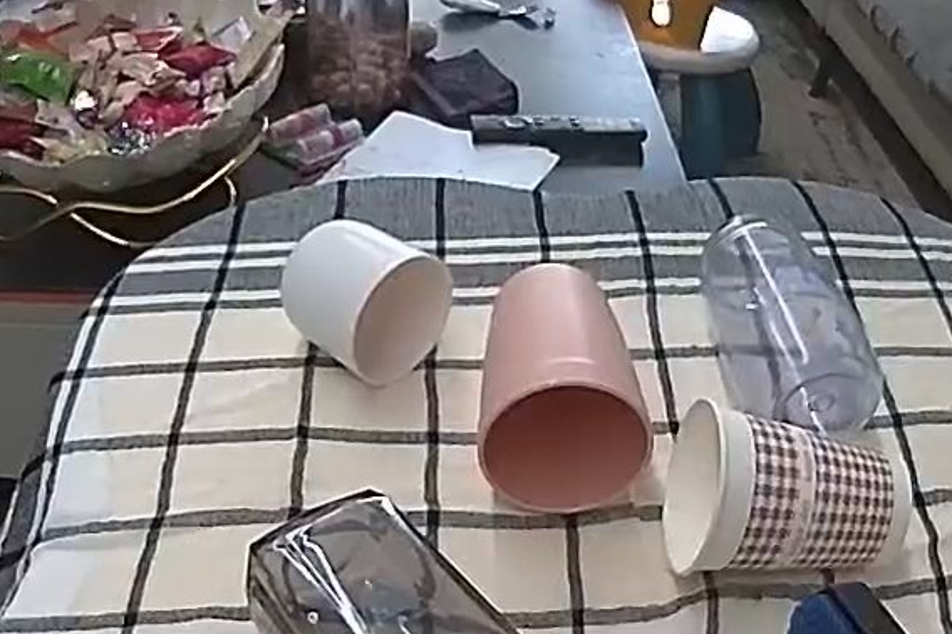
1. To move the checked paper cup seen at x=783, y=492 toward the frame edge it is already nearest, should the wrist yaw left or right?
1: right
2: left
2
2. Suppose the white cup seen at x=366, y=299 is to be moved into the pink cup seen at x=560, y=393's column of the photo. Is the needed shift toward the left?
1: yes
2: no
2
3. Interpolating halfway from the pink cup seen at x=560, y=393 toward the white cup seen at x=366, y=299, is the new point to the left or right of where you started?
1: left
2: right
1
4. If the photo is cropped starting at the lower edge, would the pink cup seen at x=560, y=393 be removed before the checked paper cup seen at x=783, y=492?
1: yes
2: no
2
